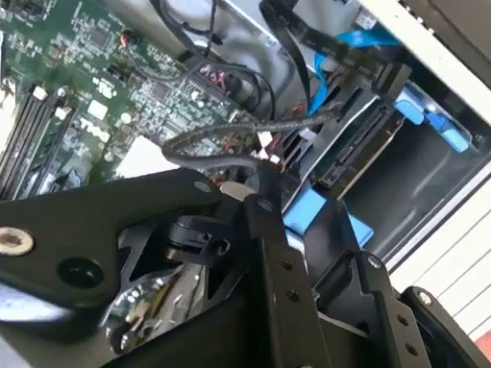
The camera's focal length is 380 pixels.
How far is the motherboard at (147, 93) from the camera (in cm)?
31.6
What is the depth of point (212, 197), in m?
0.108
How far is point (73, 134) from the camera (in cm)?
33.1
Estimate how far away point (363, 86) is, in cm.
21.4
